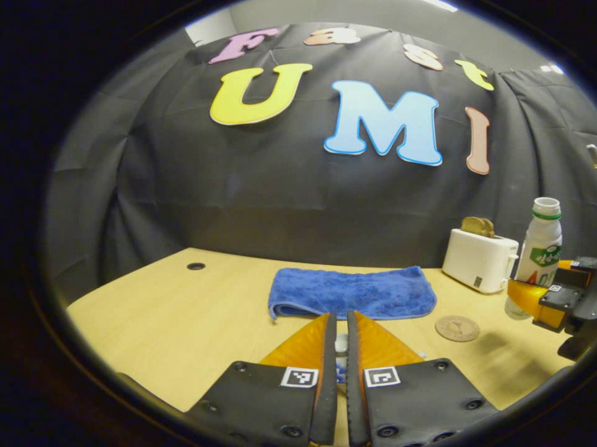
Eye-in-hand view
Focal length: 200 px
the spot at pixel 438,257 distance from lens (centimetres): 59
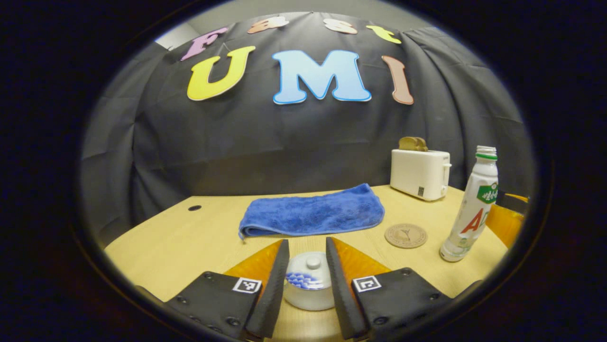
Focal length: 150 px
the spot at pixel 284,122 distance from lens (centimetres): 56
